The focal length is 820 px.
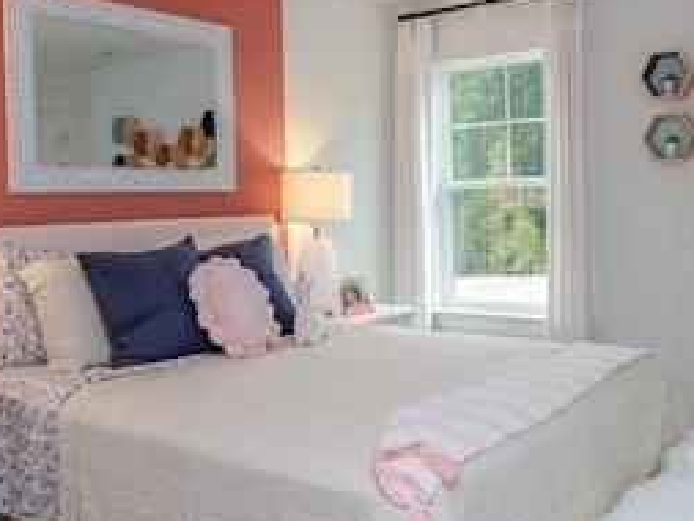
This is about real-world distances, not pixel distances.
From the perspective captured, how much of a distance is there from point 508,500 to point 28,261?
206 centimetres

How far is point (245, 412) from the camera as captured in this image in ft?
7.67

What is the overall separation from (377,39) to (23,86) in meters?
2.38

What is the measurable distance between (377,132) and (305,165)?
2.19ft

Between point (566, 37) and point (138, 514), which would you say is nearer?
point (138, 514)

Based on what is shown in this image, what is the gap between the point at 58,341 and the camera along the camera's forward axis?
9.79 feet

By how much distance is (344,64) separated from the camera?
4862 millimetres

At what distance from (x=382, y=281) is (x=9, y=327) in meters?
2.59

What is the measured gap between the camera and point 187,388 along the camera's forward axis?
2637 mm

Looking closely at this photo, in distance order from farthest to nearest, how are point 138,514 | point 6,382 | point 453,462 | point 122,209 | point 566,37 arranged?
point 566,37, point 122,209, point 6,382, point 138,514, point 453,462

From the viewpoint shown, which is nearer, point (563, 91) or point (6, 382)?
point (6, 382)

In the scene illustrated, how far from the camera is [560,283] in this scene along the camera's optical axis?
14.8 feet

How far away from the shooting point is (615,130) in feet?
14.4

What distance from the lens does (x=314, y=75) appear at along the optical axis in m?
4.68

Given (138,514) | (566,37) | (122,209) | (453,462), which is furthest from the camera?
(566,37)

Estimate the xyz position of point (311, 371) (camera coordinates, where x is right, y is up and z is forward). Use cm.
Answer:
(-11, -37, 284)

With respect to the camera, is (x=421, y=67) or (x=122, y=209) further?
(x=421, y=67)

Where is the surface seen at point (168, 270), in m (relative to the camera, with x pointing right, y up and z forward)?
(-0.68, -0.03, 3.21)

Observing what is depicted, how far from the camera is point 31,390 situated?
9.08 feet

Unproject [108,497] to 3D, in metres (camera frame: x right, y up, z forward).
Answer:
(-0.67, -0.67, 2.43)

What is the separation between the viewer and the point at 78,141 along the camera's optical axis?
3.56 meters

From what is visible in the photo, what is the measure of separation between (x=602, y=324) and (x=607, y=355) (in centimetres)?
172

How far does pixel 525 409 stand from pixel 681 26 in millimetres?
2781
